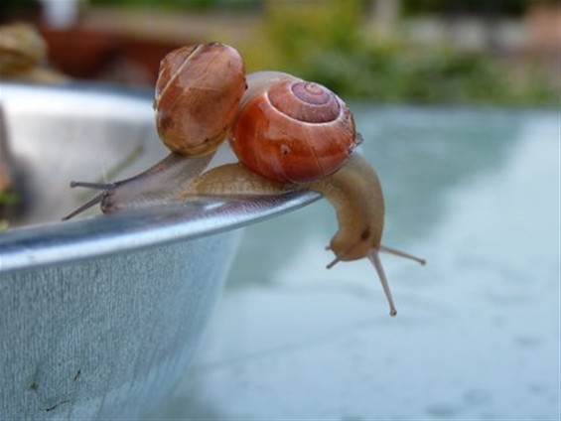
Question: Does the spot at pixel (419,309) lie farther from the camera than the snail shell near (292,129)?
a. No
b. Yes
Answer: b. Yes

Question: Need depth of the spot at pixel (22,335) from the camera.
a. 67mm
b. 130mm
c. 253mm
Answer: c. 253mm

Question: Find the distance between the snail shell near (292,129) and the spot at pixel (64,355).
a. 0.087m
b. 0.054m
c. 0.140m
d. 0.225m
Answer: b. 0.054m

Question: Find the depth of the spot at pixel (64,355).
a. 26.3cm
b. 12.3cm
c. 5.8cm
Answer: a. 26.3cm

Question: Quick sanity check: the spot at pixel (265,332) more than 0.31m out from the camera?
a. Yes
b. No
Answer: a. Yes

